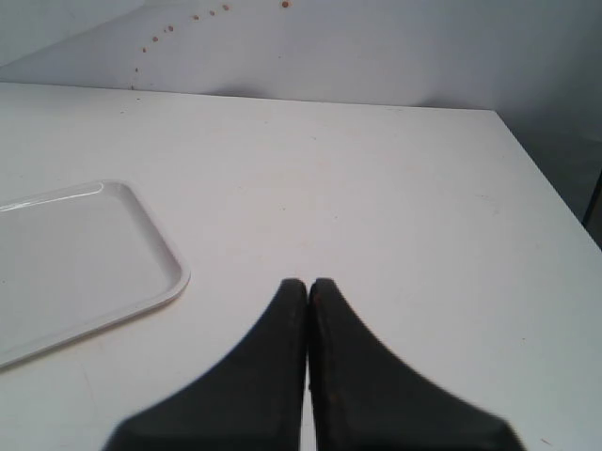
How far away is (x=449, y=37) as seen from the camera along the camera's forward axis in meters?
0.661

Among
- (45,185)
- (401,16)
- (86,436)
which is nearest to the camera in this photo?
(86,436)

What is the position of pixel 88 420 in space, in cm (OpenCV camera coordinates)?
(-12.6, 12.7, 27.7)

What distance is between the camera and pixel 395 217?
0.471m

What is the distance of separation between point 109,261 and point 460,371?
28.7 cm

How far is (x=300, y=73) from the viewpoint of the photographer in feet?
2.322

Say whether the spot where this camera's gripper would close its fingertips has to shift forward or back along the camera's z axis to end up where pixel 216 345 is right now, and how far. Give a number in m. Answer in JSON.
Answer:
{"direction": "forward", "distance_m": 0.207}

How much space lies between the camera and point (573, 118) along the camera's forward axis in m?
0.711

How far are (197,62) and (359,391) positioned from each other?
707 mm

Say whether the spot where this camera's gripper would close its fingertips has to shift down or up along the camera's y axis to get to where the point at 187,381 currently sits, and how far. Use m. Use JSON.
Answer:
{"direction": "down", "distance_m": 0.080}

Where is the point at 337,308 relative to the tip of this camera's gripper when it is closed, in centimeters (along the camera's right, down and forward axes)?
(0.6, -1.2, -2.2)

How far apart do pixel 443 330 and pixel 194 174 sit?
31.5cm

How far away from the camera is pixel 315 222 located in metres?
0.457

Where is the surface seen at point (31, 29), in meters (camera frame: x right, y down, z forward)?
(-0.399, -0.261, 0.692)

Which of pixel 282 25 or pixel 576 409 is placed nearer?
pixel 576 409

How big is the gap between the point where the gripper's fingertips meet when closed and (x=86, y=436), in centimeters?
21.8

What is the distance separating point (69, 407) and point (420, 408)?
0.945 feet

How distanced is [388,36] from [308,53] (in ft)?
0.385

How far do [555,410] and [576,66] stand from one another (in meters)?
0.543

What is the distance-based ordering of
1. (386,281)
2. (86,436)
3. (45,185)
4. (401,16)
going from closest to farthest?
(86,436) < (386,281) < (45,185) < (401,16)

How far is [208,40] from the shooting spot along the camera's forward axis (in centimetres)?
68.8

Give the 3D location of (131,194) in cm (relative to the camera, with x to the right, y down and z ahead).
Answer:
(-17.1, -1.2, 46.8)

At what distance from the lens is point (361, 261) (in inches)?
16.17

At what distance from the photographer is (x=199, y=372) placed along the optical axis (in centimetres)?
30.8

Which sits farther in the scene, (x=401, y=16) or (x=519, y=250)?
(x=401, y=16)

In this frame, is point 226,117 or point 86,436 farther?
point 226,117

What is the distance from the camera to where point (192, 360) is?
315mm
